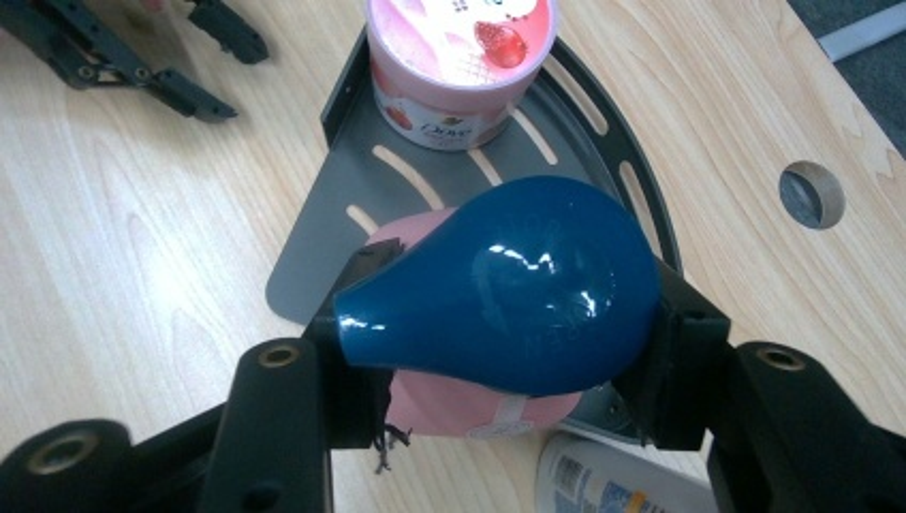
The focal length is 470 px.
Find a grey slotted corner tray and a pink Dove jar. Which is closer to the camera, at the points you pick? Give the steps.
Grey slotted corner tray: pixel (360, 180), depth ≈ 27.2 cm
Pink Dove jar: pixel (460, 50), depth ≈ 22.1 cm
Compare the depths: 22.1 < 27.2
Closer to the camera: pink Dove jar
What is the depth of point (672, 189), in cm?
30.1
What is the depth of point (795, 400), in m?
0.061
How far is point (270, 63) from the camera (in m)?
0.284
